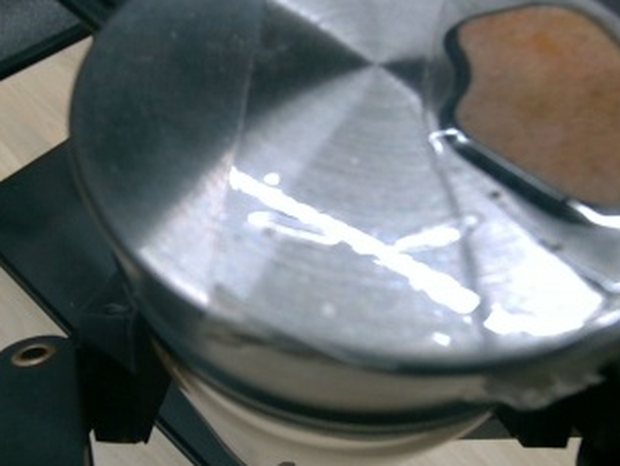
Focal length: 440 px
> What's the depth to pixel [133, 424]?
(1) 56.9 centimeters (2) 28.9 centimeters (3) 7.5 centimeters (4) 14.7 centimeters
(3) 7.5 centimeters
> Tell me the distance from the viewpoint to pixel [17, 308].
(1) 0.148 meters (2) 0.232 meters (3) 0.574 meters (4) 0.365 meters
(4) 0.365 meters
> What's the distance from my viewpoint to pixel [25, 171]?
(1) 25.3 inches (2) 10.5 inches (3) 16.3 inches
(3) 16.3 inches
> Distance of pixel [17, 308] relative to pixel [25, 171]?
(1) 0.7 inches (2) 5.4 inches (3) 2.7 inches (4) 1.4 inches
(2) 5.4 inches
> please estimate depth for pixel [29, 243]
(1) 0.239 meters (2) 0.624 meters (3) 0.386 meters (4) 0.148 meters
(3) 0.386 meters
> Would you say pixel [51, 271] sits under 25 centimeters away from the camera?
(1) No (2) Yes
(1) No
